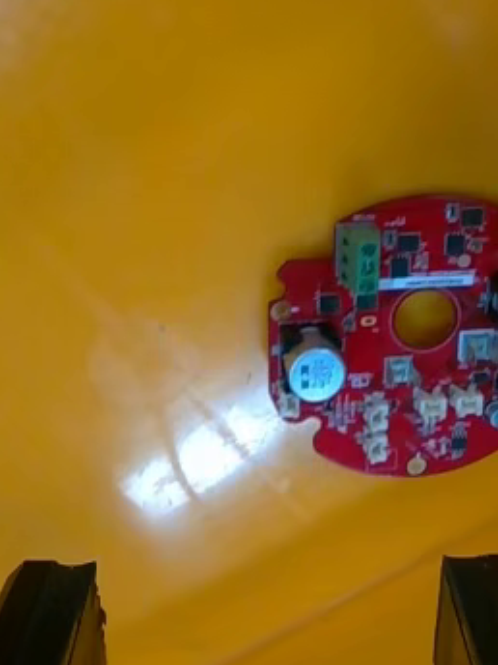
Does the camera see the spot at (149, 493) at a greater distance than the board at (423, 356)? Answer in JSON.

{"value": true}

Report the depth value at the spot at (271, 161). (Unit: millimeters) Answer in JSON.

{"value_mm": 199}

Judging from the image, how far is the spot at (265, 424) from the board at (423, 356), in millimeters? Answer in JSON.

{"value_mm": 56}

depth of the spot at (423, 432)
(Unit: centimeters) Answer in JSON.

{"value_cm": 23.6}

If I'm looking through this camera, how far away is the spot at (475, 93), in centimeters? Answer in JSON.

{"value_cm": 19.2}

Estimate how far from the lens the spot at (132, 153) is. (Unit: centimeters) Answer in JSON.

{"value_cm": 19.5}

